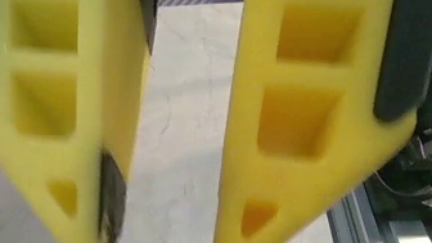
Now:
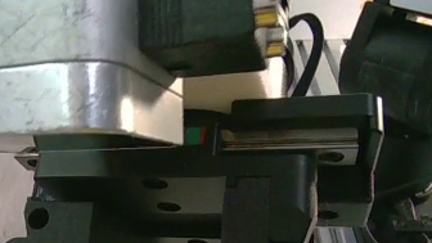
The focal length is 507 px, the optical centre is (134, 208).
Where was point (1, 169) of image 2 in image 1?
out of view
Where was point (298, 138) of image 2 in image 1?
moved
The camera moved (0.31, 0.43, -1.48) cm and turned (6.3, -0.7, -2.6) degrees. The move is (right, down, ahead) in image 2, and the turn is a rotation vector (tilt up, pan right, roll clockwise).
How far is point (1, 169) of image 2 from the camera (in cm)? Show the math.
Same point in image 1: out of view, so can't triangulate
Depth ≈ 48.4 cm
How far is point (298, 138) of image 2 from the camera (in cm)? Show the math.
Same point in image 1: it moved, so can't triangulate
Depth ≈ 12.1 cm
